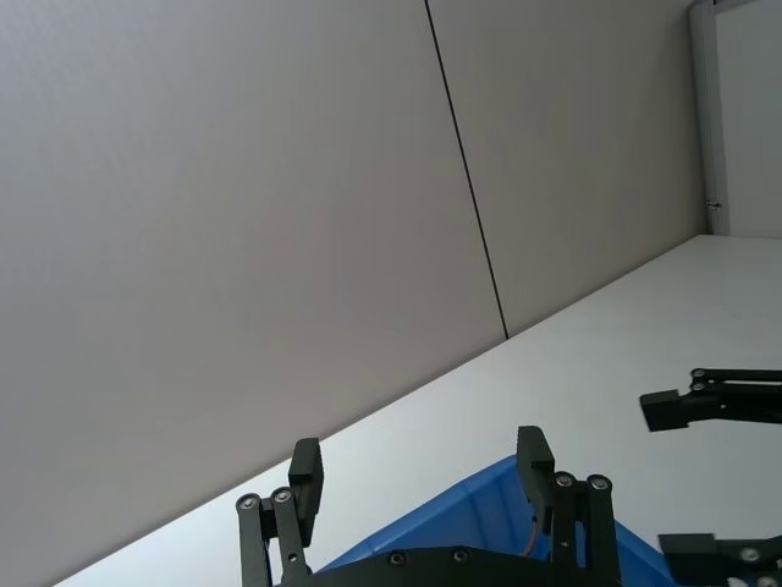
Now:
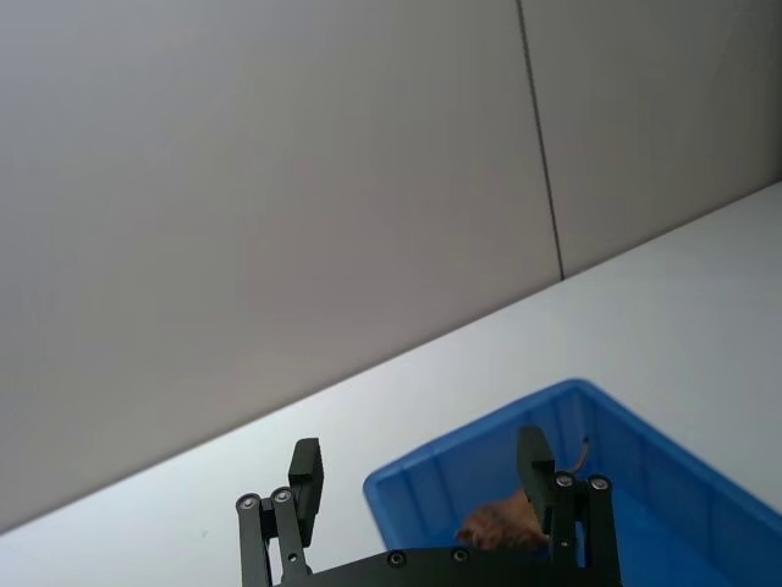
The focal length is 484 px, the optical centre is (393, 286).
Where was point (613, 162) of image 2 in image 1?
[545, 223]
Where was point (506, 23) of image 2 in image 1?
[433, 98]
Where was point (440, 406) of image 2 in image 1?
[385, 485]
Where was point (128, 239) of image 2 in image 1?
[40, 325]
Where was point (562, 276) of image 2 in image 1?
[507, 336]
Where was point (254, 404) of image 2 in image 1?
[187, 495]
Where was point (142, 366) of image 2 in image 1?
[54, 465]
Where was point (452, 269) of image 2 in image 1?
[394, 336]
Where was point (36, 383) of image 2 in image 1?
out of view
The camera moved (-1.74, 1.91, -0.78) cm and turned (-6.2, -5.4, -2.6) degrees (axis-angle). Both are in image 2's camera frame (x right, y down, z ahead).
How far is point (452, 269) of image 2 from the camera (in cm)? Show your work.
Match in image 1: (394, 336)
Lens distortion: small
Without the rotation = (394, 336) rotated by (6.2, 5.4, 2.6) degrees = (439, 285)
Disparity in y = 285 - 269 = 16 px
Pixels from centre = 285 - 286 = -1 px
Depth = (focal length * move down - pixels from centre * move ahead) / disparity = (484 * 1.91 - (-1) * (-0.78)) / 16 = (924.44 - 0.78) / 16 = 923.66 / 16 = 57.7 cm
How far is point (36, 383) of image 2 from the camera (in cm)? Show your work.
Match in image 1: out of view, so can't triangulate
Depth by eye: about 43.7 cm
